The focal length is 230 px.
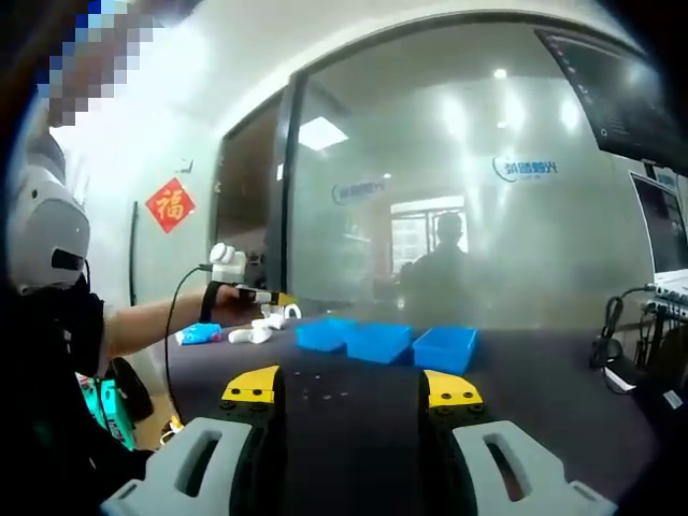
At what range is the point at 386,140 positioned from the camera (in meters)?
0.805

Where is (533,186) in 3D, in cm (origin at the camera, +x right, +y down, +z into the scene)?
(57.6, -25.2, 53.8)

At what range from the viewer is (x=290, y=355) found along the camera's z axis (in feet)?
1.660

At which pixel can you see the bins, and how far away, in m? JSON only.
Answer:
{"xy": [378, 342], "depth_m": 0.464}

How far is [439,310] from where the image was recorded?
28.12 inches

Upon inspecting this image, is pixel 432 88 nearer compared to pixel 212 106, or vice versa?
pixel 432 88

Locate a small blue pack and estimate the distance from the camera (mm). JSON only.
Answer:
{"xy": [199, 335], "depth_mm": 515}

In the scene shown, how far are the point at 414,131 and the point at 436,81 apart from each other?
0.958 ft

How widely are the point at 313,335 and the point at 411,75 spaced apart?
1094 millimetres

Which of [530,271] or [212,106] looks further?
[212,106]

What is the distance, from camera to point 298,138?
1066 millimetres

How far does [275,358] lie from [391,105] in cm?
100.3

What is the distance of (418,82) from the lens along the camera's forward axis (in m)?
0.716

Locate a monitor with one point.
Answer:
[667, 230]

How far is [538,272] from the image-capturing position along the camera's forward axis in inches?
21.32

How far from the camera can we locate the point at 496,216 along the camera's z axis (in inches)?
24.12

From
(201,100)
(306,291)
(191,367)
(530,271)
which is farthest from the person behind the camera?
(201,100)

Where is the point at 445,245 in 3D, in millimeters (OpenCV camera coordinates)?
(293, -61, 702)

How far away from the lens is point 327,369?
1.414ft

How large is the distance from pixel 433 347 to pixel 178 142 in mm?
2158
